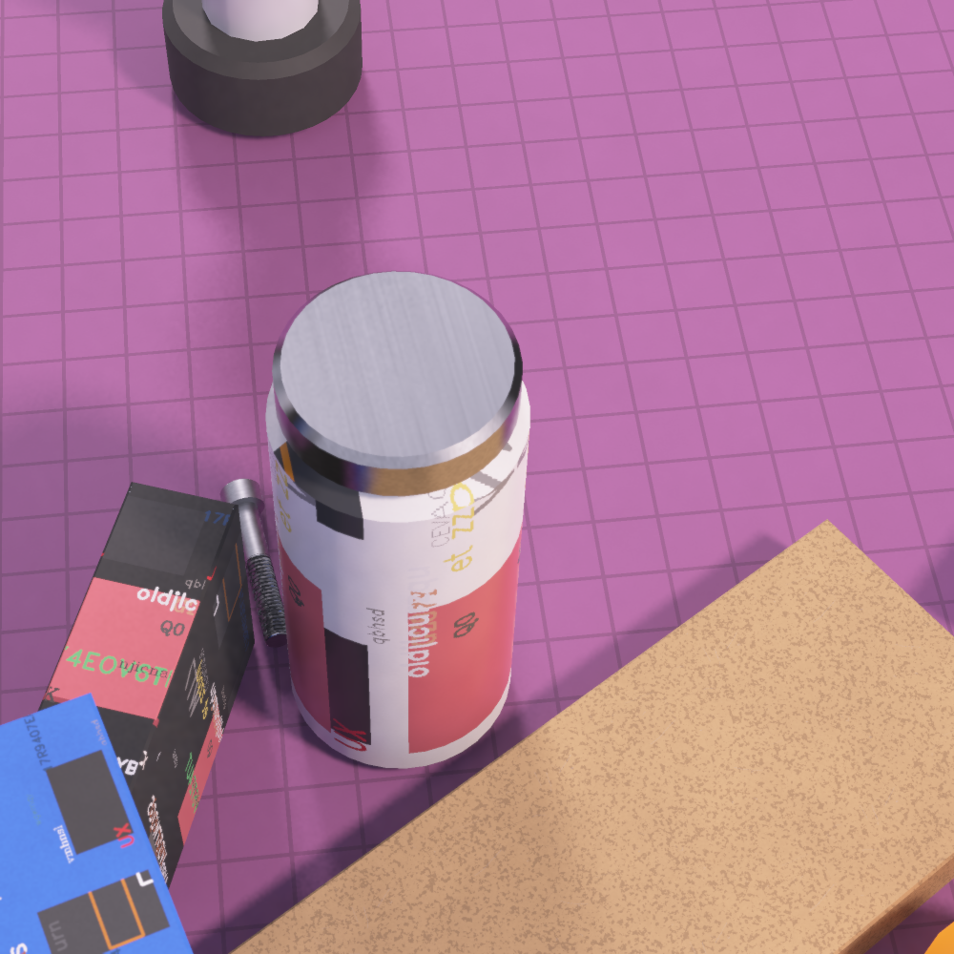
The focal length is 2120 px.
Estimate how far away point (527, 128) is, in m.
0.745
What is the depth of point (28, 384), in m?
0.675
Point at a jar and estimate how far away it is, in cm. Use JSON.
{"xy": [399, 512], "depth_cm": 49.1}
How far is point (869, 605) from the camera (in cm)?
60.6
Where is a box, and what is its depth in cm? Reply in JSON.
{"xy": [163, 651], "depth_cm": 53.6}
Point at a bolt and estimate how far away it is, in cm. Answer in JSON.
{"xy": [258, 559], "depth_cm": 62.9}
